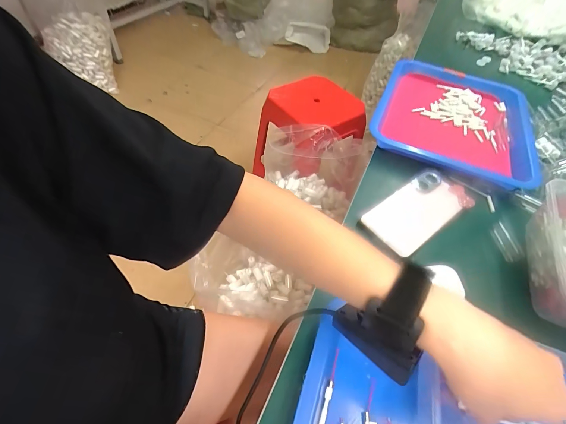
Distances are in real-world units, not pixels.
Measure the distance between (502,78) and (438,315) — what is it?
2.662ft

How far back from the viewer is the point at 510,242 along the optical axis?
376mm

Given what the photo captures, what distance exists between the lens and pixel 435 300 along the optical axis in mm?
191

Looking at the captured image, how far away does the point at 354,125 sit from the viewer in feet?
3.415

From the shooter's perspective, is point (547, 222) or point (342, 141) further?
point (342, 141)

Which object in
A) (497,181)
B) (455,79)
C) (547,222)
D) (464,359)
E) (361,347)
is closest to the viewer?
(464,359)

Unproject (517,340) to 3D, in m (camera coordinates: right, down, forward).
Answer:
(0.164, 0.090, 0.199)

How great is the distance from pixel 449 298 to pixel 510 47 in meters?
0.971

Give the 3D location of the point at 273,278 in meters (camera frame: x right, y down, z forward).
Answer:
(-0.026, 0.184, 0.792)

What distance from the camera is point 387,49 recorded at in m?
1.689

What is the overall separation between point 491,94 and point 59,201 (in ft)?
2.579

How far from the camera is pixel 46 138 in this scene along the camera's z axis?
161 millimetres

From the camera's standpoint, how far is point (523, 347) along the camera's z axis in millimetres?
196

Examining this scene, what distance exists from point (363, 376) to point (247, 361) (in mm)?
275

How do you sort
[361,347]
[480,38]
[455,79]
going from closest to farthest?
[361,347] → [455,79] → [480,38]

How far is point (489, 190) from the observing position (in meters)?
0.446

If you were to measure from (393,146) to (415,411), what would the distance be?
36.3 centimetres

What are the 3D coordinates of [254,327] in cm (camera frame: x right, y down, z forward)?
(-5.0, 20.3, 50.4)

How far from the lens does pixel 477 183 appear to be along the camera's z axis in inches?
17.63

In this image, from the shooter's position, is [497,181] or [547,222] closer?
[547,222]

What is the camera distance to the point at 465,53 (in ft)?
2.857

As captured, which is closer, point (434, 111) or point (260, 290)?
point (434, 111)

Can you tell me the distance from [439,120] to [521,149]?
144 mm
